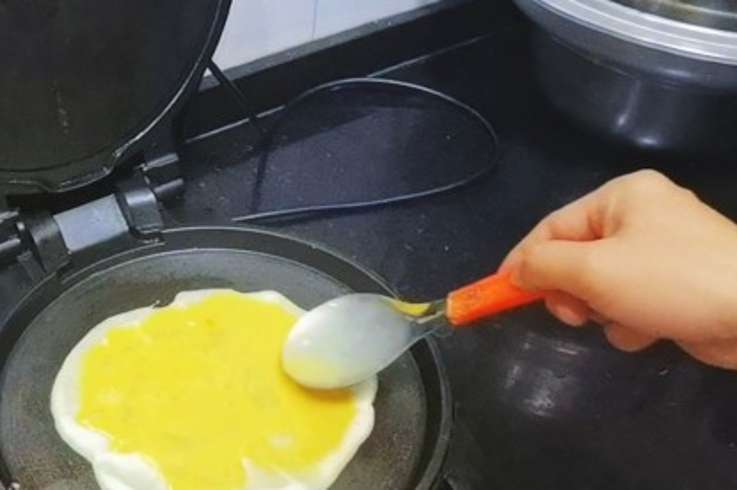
Planning a pinch grasp on the metal spoon: how wide is it? [millimetres] Roughly is fine. 42 mm
distance from camera to the egg batter? [millimetres] Roughly is fine. 781 mm
Estimate, in the real 3D scene, the distance from the egg batter at (205, 407) to the metal spoon at (384, 329). [millimetres] Roughly is fine. 118 mm
